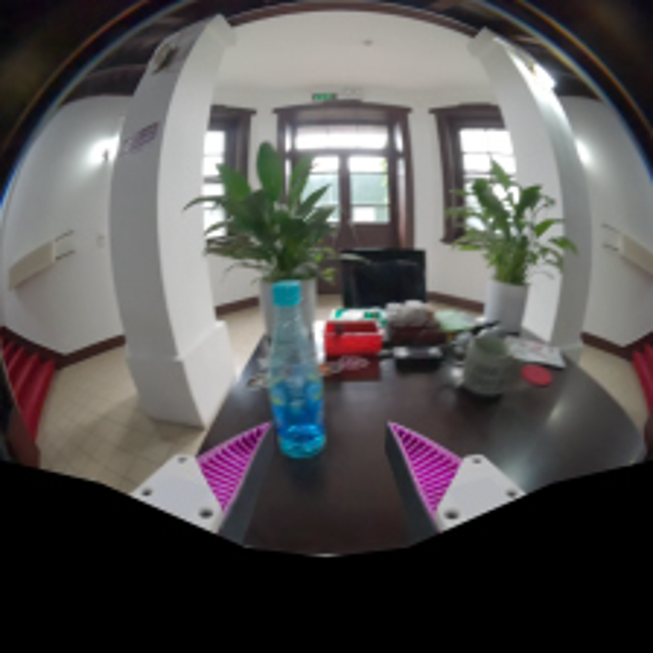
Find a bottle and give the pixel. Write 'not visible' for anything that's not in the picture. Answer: (295, 374)
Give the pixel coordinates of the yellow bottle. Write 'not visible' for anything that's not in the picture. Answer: not visible
